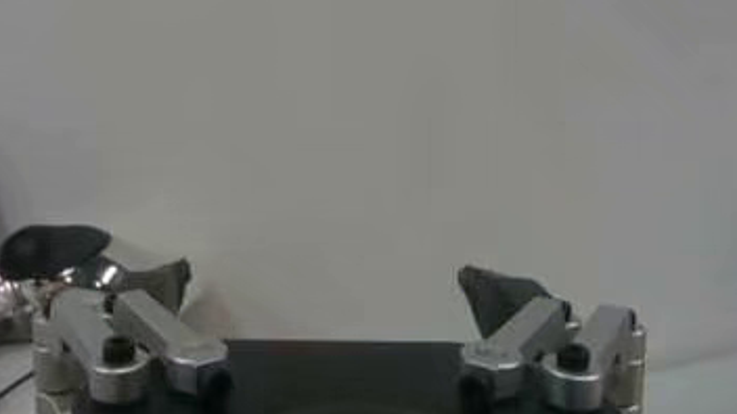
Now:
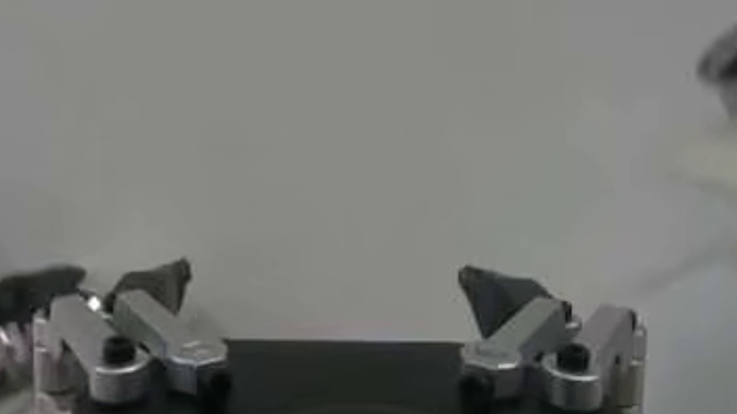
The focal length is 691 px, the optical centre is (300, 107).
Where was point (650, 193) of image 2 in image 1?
[694, 268]
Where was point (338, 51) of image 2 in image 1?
[403, 65]
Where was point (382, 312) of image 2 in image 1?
[397, 332]
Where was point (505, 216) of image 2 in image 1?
[541, 262]
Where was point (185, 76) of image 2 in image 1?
[242, 60]
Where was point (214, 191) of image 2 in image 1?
[251, 181]
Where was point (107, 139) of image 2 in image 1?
[153, 108]
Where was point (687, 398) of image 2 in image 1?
out of view
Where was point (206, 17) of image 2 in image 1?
[274, 6]
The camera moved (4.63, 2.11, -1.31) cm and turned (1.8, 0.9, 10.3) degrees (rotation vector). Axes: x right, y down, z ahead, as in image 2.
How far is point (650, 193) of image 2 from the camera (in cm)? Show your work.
In image 1: (694, 268)
Lens distortion: small
Corrected for the turn = (694, 268) rotated by (-1.8, -0.9, -10.3) degrees = (706, 217)
Parallax in x = 706 - 650 = 56 px
Pixels from centre = 706 - 300 = 406 px
Depth = (focal length · move right - pixels from centre · move ahead) / parallax = (691 · 4.63 - 406 · (-1.31)) / 56 = (3199.33 - (-531.86)) / 56 = 3731.19 / 56 = 66.6 cm
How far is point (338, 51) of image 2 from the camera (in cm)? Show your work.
In image 1: (403, 65)
Lens distortion: small
Corrected for the turn = (403, 65) rotated by (-1.8, -0.9, -10.3) degrees = (385, 70)
Parallax in x = 385 - 338 = 47 px
Pixels from centre = 385 - 300 = 85 px
Depth = (focal length · move right - pixels from centre · move ahead) / parallax = (691 · 4.63 - 85 · (-1.31)) / 47 = (3199.33 - (-111.35)) / 47 = 3310.68 / 47 = 70.4 cm
